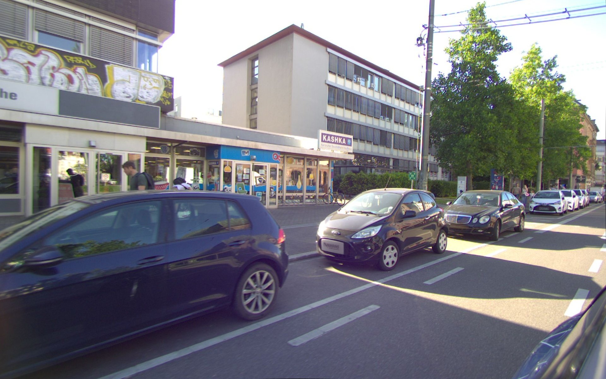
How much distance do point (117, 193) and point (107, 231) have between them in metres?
1.17

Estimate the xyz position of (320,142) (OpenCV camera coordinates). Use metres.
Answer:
(1.22, -2.32, 17.34)

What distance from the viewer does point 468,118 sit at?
22.1m

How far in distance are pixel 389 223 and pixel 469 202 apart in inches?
293

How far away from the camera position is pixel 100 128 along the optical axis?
33.3 ft

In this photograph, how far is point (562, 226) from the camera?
1234 centimetres

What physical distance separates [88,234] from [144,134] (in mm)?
8380

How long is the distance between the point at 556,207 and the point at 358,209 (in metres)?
19.0

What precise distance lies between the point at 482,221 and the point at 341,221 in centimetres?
555

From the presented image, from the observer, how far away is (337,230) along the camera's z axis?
591 cm

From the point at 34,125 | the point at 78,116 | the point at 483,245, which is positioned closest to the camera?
the point at 483,245

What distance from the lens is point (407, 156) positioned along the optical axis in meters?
44.7

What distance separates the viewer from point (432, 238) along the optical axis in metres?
7.07

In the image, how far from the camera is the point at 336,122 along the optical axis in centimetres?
3426

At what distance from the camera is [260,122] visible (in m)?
33.6

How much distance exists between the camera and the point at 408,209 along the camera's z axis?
6172 mm

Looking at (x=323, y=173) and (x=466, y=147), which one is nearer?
(x=323, y=173)

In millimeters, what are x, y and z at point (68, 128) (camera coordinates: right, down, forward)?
(-7153, -1706, 9739)

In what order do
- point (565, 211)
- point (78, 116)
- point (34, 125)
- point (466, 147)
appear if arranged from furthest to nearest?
point (466, 147) > point (565, 211) > point (78, 116) > point (34, 125)

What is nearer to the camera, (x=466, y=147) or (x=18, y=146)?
(x=18, y=146)

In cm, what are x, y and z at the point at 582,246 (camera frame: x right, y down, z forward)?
(734, 150, 811)

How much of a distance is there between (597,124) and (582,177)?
29.5 m
